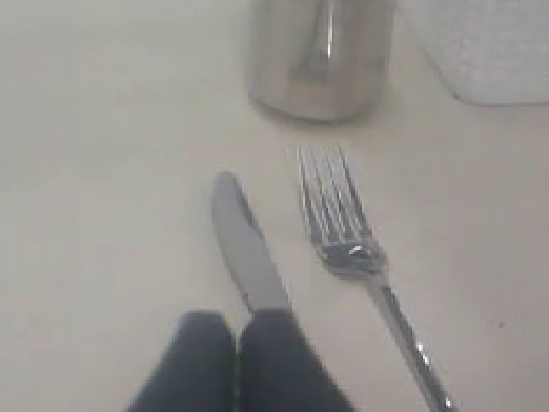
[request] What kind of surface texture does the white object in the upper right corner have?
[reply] It has a bumpy, woven-looking texture.
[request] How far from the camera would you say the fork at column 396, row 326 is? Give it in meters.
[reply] about 0.376 m
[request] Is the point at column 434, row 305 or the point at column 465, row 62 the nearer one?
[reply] the point at column 434, row 305
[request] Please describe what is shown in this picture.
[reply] A knife and a fork lie on a pale surface near a shiny metallic container and a white textured object, with two dark gripper fingers at the bottom.
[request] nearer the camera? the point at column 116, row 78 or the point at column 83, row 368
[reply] the point at column 83, row 368
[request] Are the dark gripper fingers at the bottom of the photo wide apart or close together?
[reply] Close together
